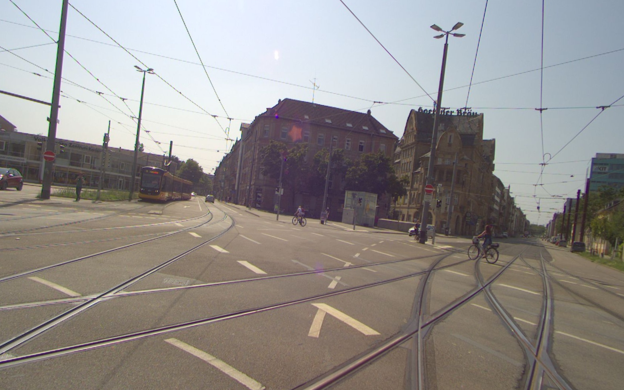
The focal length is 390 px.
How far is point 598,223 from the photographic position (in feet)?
139

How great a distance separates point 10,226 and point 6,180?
20.9 m

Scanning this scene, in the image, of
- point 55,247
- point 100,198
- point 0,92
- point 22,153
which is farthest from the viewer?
point 22,153

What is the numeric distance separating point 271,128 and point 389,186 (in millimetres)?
21792

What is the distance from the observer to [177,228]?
51.3 feet

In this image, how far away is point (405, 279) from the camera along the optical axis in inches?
399

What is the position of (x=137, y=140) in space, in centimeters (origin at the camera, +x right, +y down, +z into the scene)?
(-1995, -600, 4419)

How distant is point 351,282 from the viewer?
8605 mm

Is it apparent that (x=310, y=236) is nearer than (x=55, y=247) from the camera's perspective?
No

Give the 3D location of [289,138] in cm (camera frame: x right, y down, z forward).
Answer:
(-391, -926, 6747)

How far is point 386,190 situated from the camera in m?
62.5

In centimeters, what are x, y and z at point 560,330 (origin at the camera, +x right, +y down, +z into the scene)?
(413, 218, 672)

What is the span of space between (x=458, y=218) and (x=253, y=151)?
4191cm

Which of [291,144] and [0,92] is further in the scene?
[291,144]

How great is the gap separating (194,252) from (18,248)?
3694 mm

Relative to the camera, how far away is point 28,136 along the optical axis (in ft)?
201

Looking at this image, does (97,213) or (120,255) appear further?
(97,213)

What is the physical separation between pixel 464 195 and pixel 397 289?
7672cm

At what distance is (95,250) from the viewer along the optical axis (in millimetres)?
8366

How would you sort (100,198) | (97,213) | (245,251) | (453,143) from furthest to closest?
1. (453,143)
2. (100,198)
3. (97,213)
4. (245,251)

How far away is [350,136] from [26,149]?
53.6 metres

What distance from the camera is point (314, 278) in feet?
28.2

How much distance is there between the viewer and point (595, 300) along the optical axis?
11021mm
